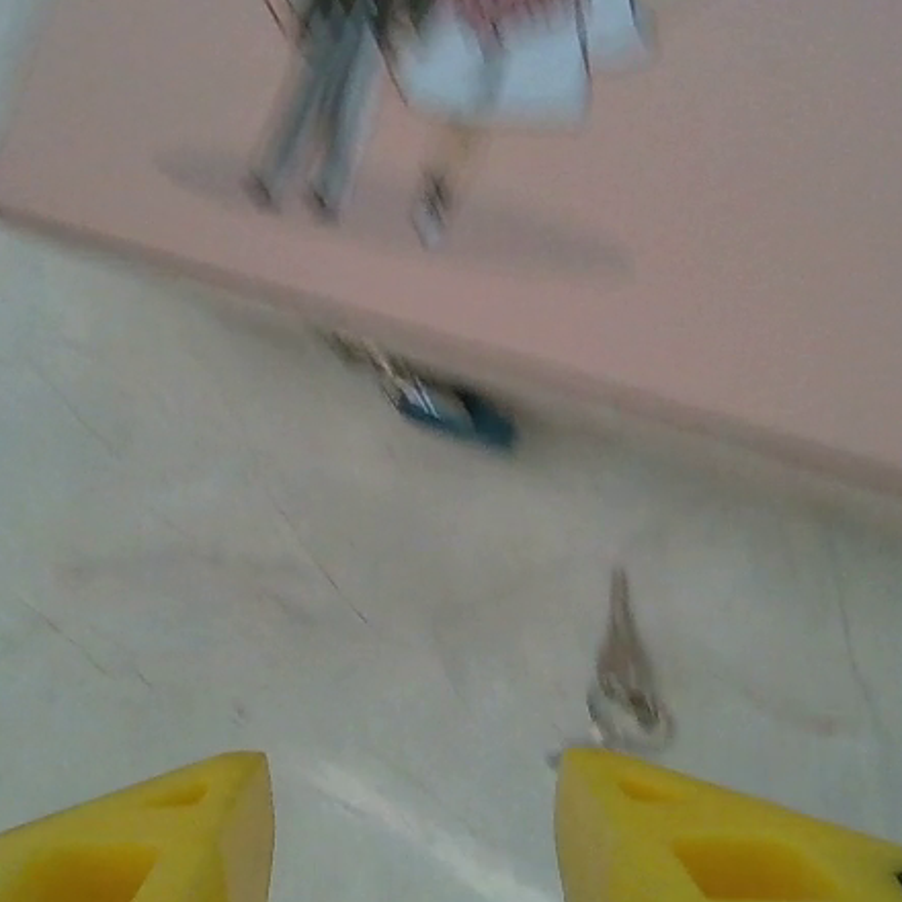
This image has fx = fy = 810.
Q1. If the small blue-teal padlock at column 454, row 411 and the thin dark key at column 628, row 671 swapped places, would the small blue-teal padlock at column 454, row 411 end up farther right in the picture? Return JSON.
A1. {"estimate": "yes"}

Q2. Which half of the picture (left or right) would you mask so that the part of the pink tin at column 818, row 240 disappears? Return JSON.
A2. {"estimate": "right"}

Q3. If I nudge the thin dark key at column 628, row 671 closer to the small blue-teal padlock at column 454, row 411, which way does it travel in the photo, right or left? Return JSON.
A3. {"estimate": "left"}

Q4. If you spun the picture half a turn, which of the thin dark key at column 628, row 671 or the small blue-teal padlock at column 454, row 411 would sit higher in the frame? Return JSON.
A4. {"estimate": "the thin dark key"}

